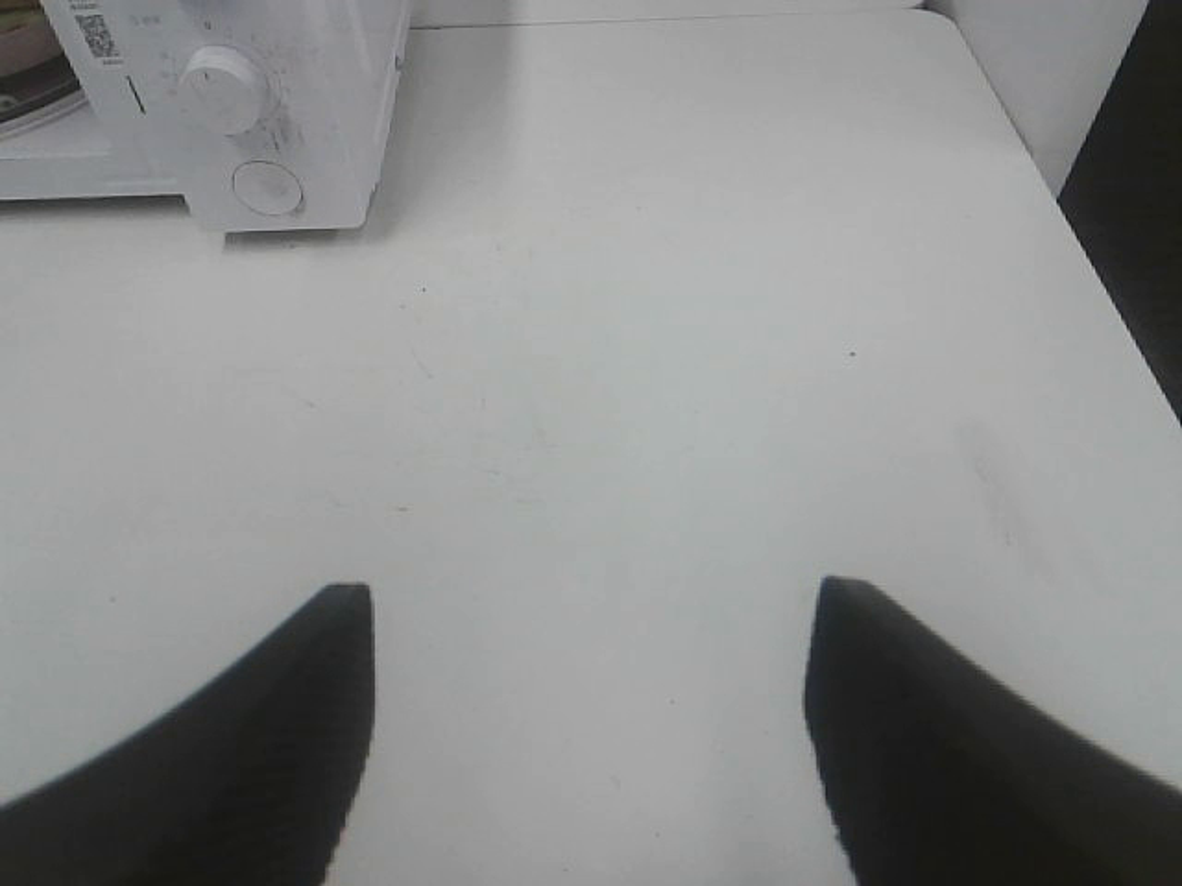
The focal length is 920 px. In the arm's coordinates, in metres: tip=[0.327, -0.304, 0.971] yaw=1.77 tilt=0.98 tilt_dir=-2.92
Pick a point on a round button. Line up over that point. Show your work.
Round button: at (268, 189)
Going straight down, the gripper lands: below the image
Error right in the image ≈ -0.169 m
Error up in the image ≈ 0.337 m
Image right, in the arm's axes = (cos(yaw), sin(yaw)) = (cos(1.77), sin(1.77)) = (-0.198, 0.980)
Image up, in the arm's axes = (-sin(yaw), cos(yaw)) = (-0.980, -0.198)
Move = error right × image right + error up × image up = -0.169 × (-0.198, 0.980) + 0.337 × (-0.980, -0.198) = (-0.297, -0.232) m
Goal = tip + move = (0.327, -0.304) + (-0.297, -0.232) = (0.030, -0.536) m
Distance to move = √((-0.297)² + (-0.232)²) = 0.377 m
Lined up already (within 0.02 m)? 0.377 ≥ 0.02, so no
